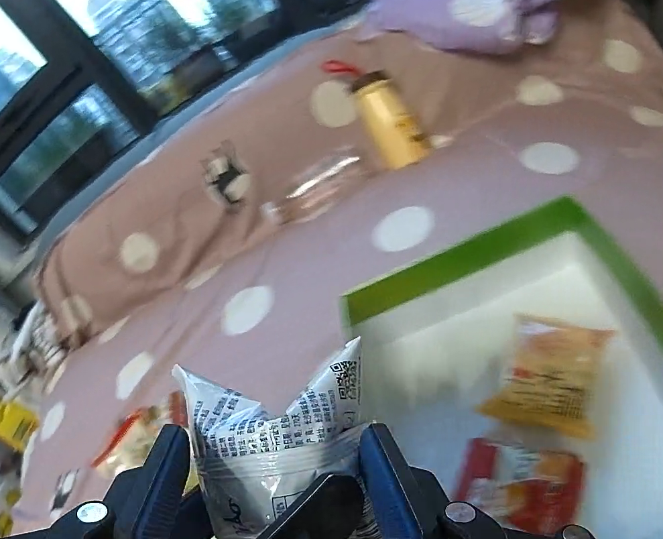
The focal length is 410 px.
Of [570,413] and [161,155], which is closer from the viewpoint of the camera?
[570,413]

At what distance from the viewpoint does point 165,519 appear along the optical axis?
0.256 feet

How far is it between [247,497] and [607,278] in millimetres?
281

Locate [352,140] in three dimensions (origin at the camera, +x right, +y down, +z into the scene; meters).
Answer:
(0.035, -0.189, 0.588)

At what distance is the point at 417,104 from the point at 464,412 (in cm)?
43.9

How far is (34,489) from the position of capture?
0.425 meters

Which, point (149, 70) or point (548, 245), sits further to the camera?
point (149, 70)

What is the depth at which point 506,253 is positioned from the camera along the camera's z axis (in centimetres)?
30.0

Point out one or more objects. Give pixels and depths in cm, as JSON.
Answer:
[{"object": "orange packet", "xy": [552, 378], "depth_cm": 22.5}, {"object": "white packet", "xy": [270, 425], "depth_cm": 11.1}, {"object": "red packet", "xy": [518, 485], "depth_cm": 19.9}]

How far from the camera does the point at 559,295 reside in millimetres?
299

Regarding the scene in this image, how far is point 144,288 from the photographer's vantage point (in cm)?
67.3

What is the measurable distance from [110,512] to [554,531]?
219mm

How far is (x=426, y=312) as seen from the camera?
1.081 ft

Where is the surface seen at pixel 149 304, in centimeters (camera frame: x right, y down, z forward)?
(-29.8, 5.4, 63.5)

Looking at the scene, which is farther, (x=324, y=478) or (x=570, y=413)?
(x=570, y=413)

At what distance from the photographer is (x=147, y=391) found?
0.464 meters

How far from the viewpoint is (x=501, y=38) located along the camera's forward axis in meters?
0.447

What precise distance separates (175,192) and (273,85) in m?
0.229
